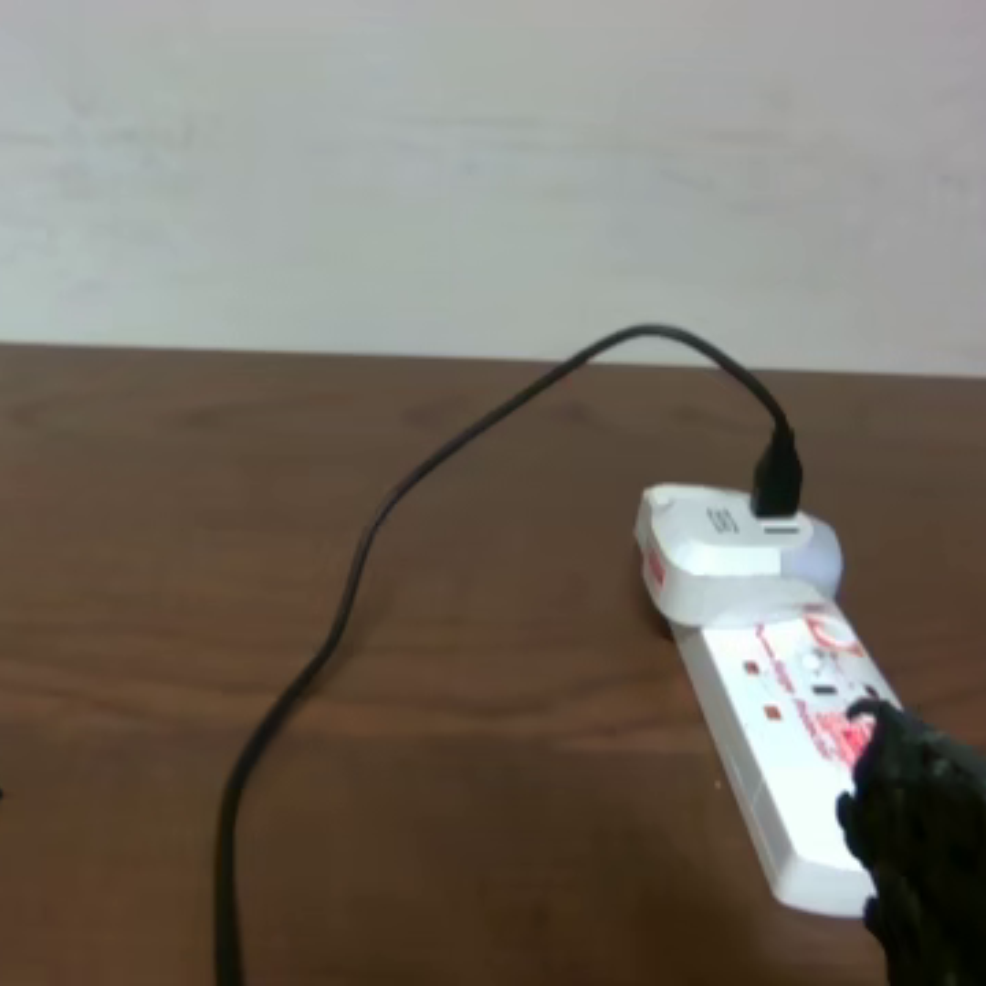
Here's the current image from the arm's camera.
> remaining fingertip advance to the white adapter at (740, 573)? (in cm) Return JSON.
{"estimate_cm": 21.5}
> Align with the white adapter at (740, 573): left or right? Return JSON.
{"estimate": "right"}
